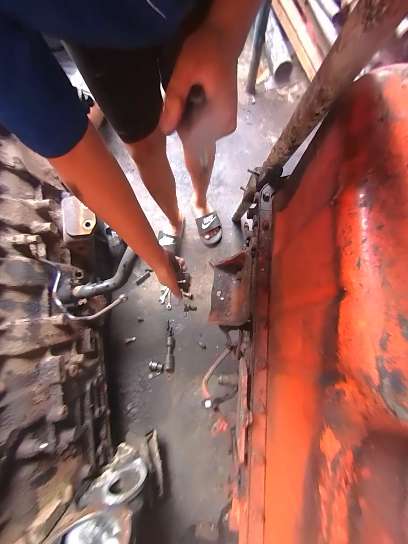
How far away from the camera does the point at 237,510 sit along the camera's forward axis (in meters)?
0.470

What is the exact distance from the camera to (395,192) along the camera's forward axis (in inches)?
8.01

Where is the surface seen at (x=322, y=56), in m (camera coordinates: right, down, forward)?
(0.705, -1.280, 1.214)

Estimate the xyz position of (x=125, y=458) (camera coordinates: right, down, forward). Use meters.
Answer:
(-0.264, 0.625, 0.684)

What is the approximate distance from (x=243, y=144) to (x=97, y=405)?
1.500 metres

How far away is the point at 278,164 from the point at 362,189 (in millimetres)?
296

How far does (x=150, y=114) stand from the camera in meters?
0.511

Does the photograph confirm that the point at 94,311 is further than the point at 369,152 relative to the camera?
Yes

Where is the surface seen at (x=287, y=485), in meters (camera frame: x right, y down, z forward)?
(0.110, 0.281, 0.268)

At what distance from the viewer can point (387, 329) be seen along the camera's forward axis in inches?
6.69

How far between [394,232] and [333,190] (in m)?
0.079

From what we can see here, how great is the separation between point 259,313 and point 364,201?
9.97 inches

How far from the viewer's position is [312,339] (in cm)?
23.7

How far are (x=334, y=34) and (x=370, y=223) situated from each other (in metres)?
1.663

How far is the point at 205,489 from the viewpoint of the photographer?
77.8cm

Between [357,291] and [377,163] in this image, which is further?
[377,163]

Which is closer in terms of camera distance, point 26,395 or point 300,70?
point 26,395

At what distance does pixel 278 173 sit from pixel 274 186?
0.093 ft

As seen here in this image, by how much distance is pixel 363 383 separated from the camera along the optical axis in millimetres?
171

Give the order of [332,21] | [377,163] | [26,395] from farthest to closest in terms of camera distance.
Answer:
[332,21]
[26,395]
[377,163]

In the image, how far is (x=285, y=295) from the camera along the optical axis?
0.321 meters

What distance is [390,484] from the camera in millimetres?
202

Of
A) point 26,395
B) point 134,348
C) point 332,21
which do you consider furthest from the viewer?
point 332,21
